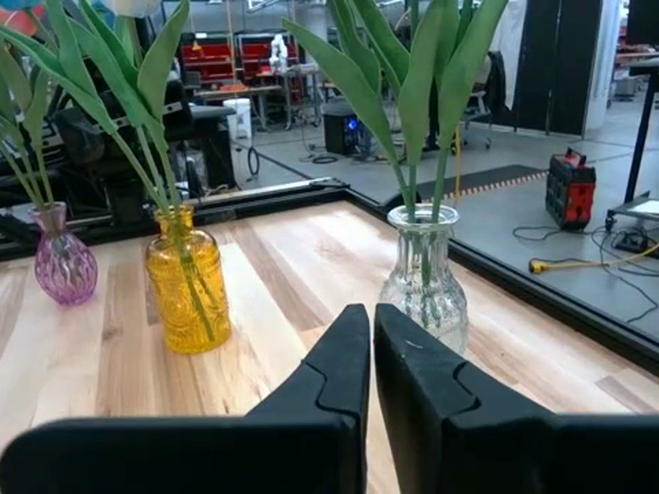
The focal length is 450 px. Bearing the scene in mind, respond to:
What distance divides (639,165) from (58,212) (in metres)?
3.422

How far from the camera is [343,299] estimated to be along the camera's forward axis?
1.568ft

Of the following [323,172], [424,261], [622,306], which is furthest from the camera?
[323,172]

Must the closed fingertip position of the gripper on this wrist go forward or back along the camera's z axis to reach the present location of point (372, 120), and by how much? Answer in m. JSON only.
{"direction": "forward", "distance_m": 0.142}

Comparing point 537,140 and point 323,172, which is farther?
point 537,140

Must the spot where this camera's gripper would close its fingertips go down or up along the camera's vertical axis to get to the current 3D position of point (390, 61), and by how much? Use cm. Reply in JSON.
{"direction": "up", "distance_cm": 11.9}

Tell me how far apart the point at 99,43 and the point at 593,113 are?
6.503m

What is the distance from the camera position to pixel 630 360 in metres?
0.359

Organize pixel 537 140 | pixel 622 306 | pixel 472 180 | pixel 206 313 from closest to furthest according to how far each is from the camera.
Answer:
pixel 206 313 → pixel 622 306 → pixel 472 180 → pixel 537 140

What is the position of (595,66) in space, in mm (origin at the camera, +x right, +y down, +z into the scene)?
(3181, -2162, 5271)

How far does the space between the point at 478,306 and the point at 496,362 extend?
0.092 metres

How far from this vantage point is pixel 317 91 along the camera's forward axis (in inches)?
245.49

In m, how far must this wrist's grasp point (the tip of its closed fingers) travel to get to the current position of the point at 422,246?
0.202

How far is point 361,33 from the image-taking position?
0.803ft

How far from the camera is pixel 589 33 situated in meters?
5.183

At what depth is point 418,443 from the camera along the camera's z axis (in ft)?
0.224

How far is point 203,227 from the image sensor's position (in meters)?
0.725

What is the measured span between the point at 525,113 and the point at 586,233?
3.747 metres

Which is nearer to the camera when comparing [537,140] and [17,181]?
[17,181]

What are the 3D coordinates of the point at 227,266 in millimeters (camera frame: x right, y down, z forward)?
(-133, 26, 574)

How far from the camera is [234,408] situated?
332 millimetres

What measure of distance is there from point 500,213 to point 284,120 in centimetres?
388.0

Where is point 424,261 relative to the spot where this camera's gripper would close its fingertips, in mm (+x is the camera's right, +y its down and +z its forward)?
(56, -9, 199)

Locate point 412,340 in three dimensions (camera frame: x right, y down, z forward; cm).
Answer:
(1.5, 1.7, 8.2)

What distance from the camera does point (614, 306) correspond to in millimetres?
2071

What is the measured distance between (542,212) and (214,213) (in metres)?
3.150
